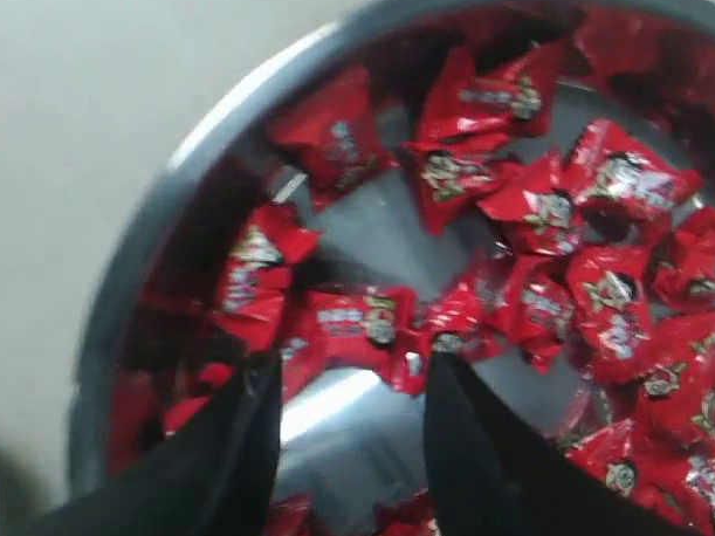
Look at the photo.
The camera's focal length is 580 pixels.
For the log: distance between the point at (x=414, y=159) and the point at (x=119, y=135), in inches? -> 3.4
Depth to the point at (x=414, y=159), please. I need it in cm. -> 17.2
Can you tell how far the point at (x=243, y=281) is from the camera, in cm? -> 15.6
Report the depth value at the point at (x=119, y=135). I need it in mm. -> 166
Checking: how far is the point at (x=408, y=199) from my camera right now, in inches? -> 7.1
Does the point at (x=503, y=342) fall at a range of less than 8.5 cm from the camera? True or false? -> false
